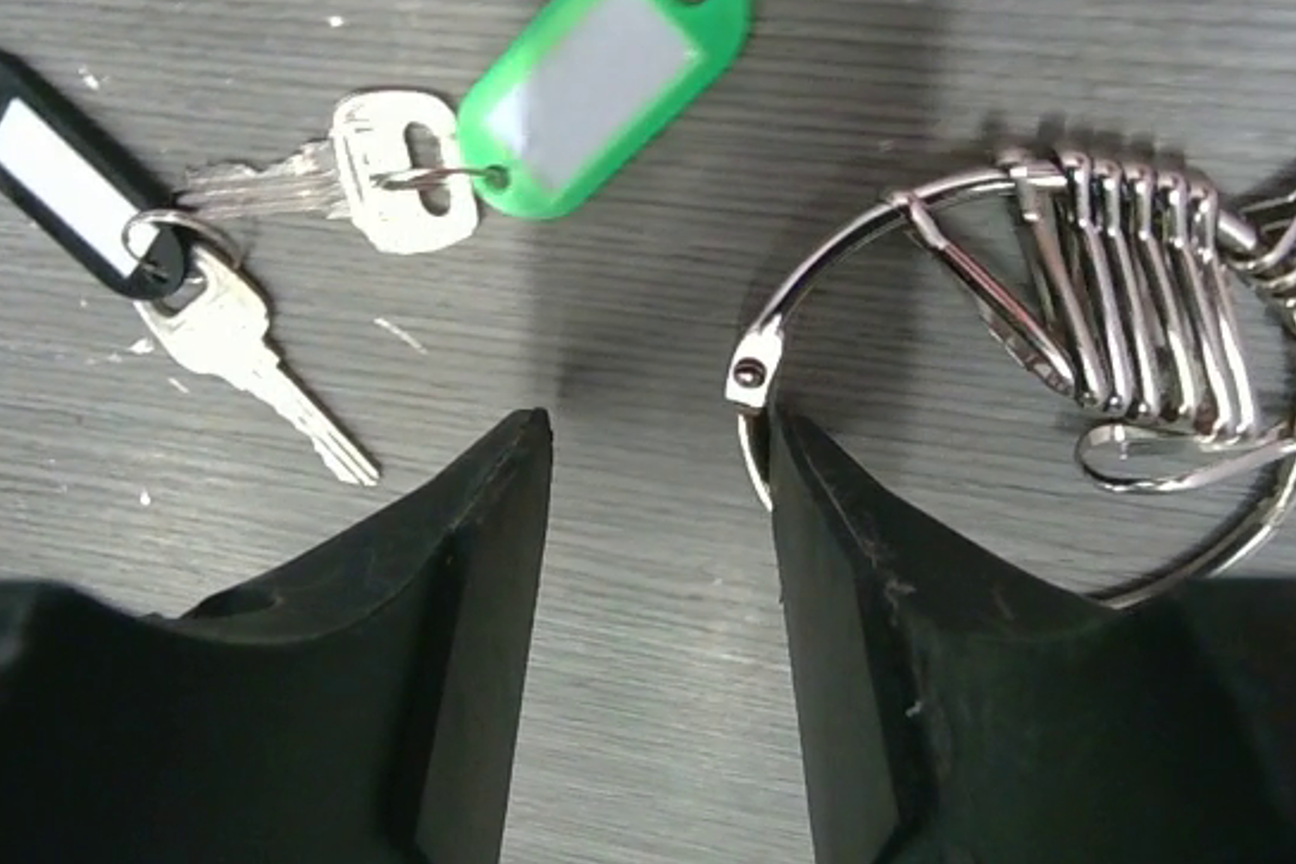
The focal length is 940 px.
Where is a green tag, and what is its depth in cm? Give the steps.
Position in the image: (627, 44)
Endpoints: (544, 10), (662, 128)
Span in the image = sqrt((662 - 544)**2 + (128 - 10)**2) = 167 px
Real span ~ 2.2 cm
Depth = focal length * real span / span in the image = 940 * 2.2 / 167 = 12.4 cm
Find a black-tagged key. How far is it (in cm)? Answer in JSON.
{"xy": [13, 127], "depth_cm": 14.7}
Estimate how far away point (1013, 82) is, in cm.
11.8
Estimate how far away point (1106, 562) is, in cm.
14.9
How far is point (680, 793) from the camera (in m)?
0.197
